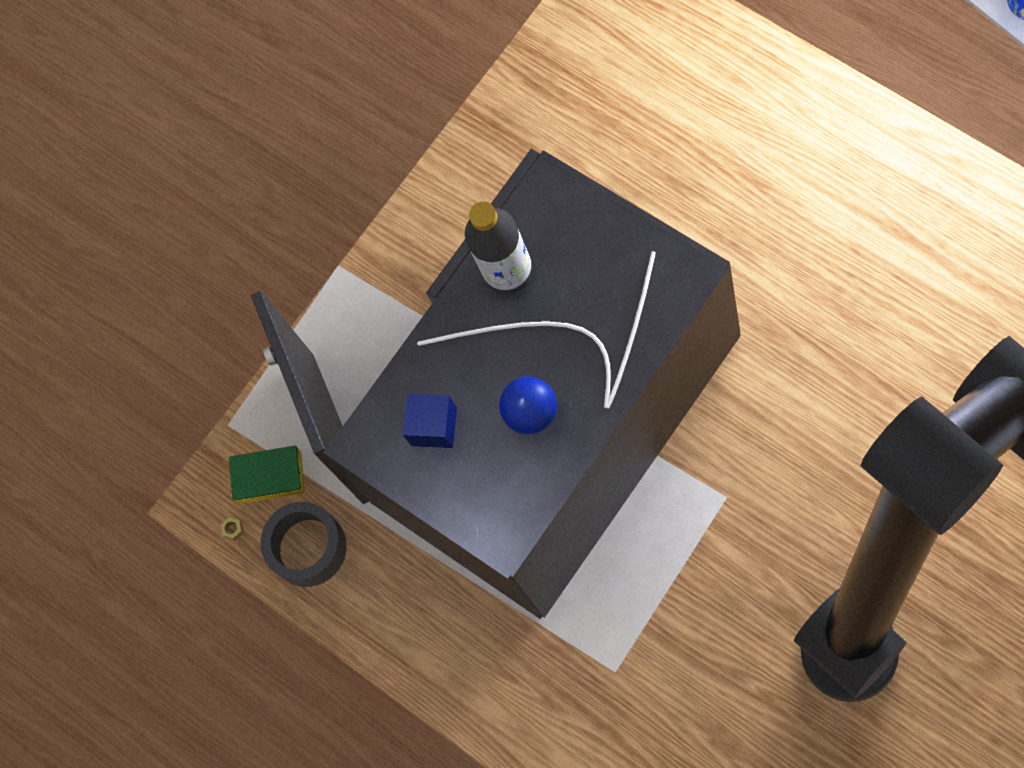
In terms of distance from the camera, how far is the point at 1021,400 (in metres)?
1.984

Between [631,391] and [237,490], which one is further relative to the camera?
[237,490]

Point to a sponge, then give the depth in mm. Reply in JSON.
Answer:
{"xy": [266, 474], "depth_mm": 2605}

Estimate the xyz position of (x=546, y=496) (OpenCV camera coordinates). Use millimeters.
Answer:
(40, 130, 2293)

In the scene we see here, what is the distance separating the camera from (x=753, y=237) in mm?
2624

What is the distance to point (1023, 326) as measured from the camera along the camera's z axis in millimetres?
2532

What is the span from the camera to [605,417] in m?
2.309

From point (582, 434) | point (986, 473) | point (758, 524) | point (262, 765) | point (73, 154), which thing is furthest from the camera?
point (73, 154)

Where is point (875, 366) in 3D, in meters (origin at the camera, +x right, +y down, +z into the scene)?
(0.466, -0.022, 2.547)

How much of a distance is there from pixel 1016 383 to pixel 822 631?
0.459m

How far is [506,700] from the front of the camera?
249.6cm

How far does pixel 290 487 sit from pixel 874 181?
86.6 cm

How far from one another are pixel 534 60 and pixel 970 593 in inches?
36.80

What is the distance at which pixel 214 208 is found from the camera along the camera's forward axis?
3.449 metres

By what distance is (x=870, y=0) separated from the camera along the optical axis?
3.370 meters

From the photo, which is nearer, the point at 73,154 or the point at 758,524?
the point at 758,524

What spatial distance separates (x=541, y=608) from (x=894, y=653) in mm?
438

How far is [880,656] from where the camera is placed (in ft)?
7.564
